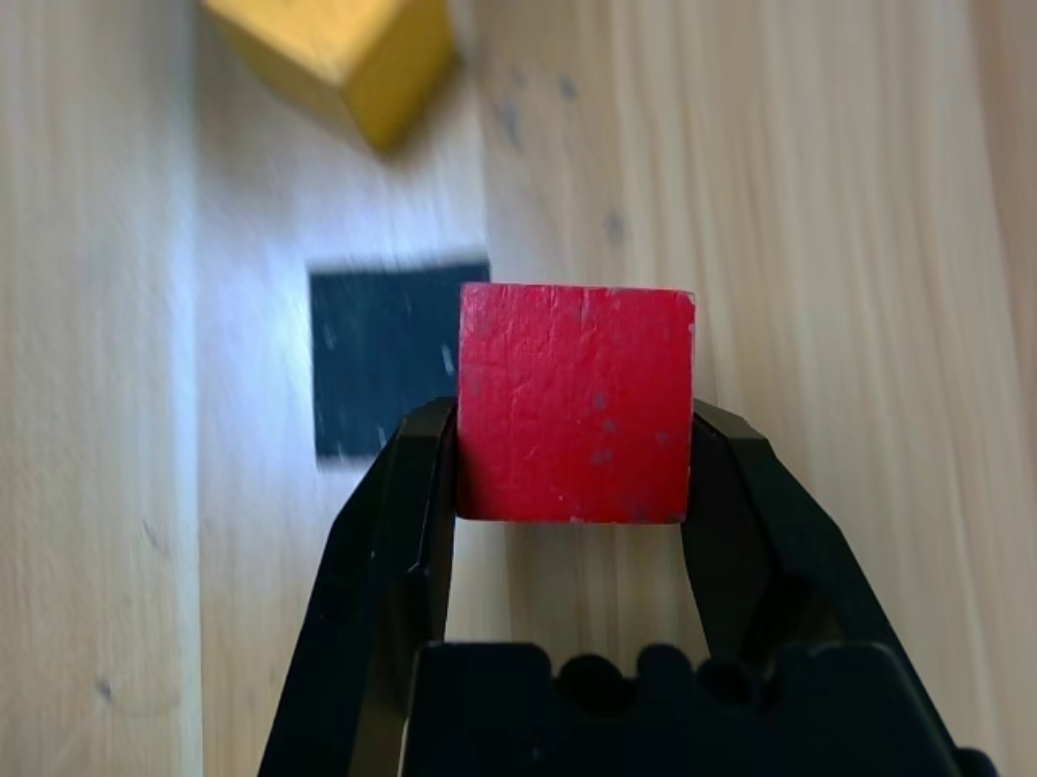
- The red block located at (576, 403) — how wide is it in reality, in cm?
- About 4.2 centimetres, judging by the image.
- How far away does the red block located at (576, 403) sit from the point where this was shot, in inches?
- It's about 4.5 inches away.
